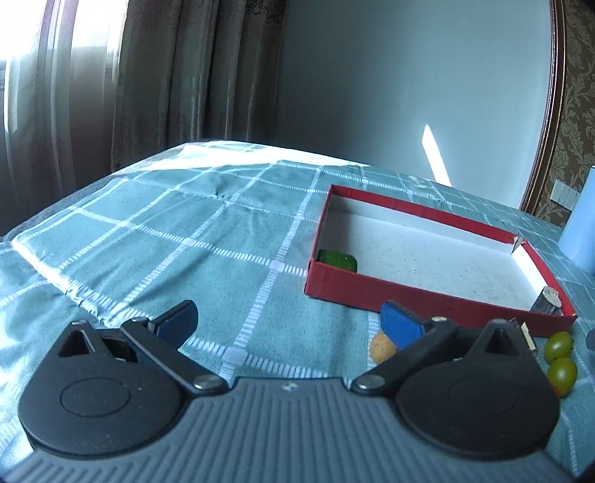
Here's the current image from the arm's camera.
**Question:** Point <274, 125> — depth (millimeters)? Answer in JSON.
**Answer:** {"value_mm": 1303}

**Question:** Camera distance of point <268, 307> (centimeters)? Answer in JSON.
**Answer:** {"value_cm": 20.3}

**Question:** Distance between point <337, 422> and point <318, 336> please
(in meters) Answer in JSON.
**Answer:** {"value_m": 0.140}

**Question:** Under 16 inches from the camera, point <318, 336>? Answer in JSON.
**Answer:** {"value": true}

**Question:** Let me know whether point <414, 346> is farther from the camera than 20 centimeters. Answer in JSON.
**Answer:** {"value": false}

